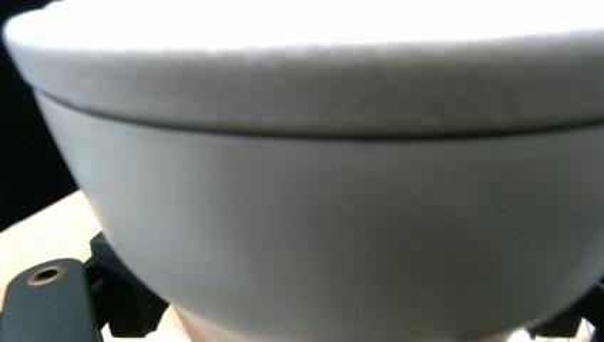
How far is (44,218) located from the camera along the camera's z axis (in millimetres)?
444

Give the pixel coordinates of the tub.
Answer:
(314, 214)

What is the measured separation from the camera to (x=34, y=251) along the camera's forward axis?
15.50 inches
